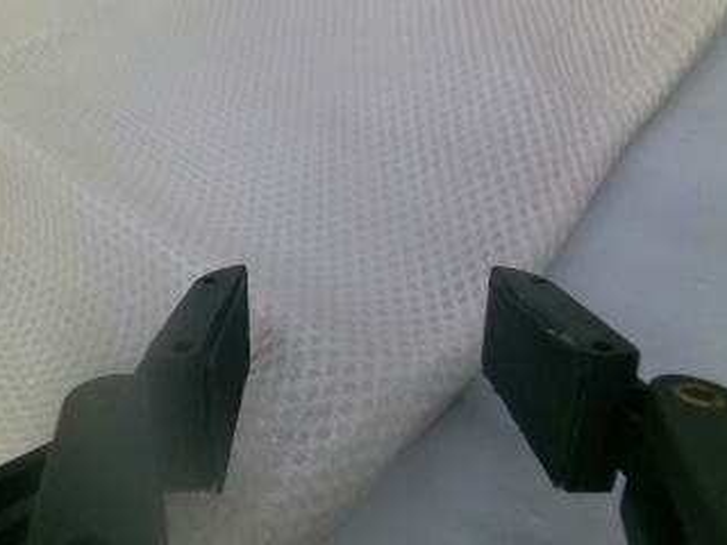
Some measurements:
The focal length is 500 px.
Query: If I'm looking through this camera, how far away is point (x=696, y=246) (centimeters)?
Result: 14.2 cm
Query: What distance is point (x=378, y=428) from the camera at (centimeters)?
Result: 9.7 cm
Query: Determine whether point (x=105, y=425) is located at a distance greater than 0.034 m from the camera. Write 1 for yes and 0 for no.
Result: 1
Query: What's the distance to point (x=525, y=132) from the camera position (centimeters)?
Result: 15.6 cm
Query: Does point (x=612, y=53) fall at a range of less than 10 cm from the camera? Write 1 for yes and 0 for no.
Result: 0
